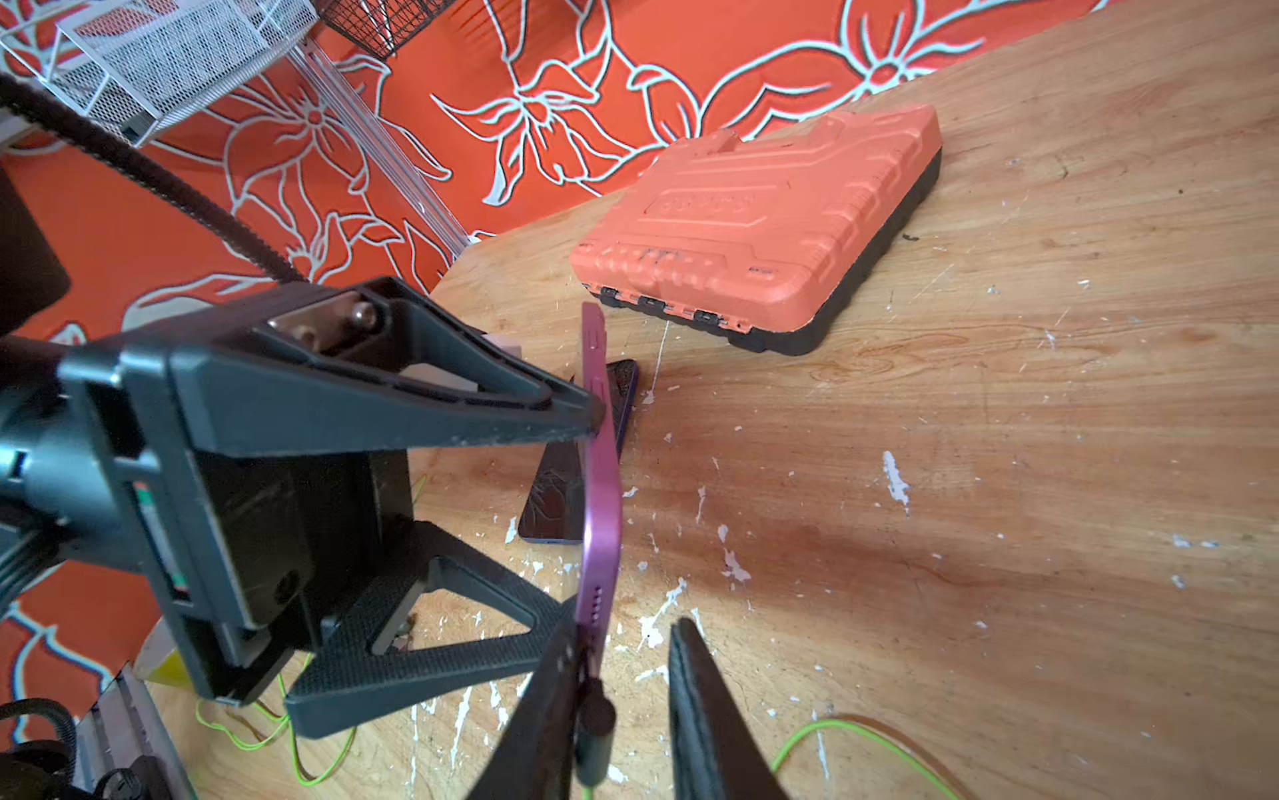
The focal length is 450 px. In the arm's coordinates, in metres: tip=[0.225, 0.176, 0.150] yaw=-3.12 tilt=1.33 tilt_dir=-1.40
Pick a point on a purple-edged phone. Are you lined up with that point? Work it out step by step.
Purple-edged phone: pixel (601, 537)
Where the gripper would land if lowered straight down: (804, 767)
Error right in the image ≈ 0.002 m
Error up in the image ≈ 0.015 m
Image right, in the arm's axes = (cos(yaw), sin(yaw)) = (cos(-3.12), sin(-3.12)) = (-1.000, -0.022)
Image up, in the arm's axes = (-sin(yaw), cos(yaw)) = (0.022, -1.000)
Move = error right * image right + error up * image up = 0.002 * (-1.000, -0.022) + 0.015 * (0.022, -1.000) = (-0.002, -0.015) m
Goal = tip + move = (0.225, 0.176) + (-0.002, -0.015) = (0.223, 0.161) m
Distance to move = sqrt((-0.002)^2 + (-0.015)^2) = 0.015 m
Lined up (within 0.02 m)? 0.015 < 0.02, so yes
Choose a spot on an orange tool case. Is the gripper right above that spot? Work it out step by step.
Orange tool case: pixel (739, 245)
Where the gripper would land if lowered straight down: (804, 767)
Error right in the image ≈ 0.043 m (measured in the arm's xy plane; from this camera angle, the point appears left of the landing spot)
Error up in the image ≈ 0.254 m
Image right, in the arm's axes = (cos(yaw), sin(yaw)) = (cos(-3.12), sin(-3.12)) = (-1.000, -0.022)
Image up, in the arm's axes = (-sin(yaw), cos(yaw)) = (0.022, -1.000)
Move = error right * image right + error up * image up = 0.043 * (-1.000, -0.022) + 0.254 * (0.022, -1.000) = (-0.037, -0.255) m
Goal = tip + move = (0.225, 0.176) + (-0.037, -0.255) = (0.188, -0.079) m
Distance to move = sqrt((-0.037)^2 + (-0.255)^2) = 0.258 m
Lined up (within 0.02 m)? 0.258 >= 0.02, so no
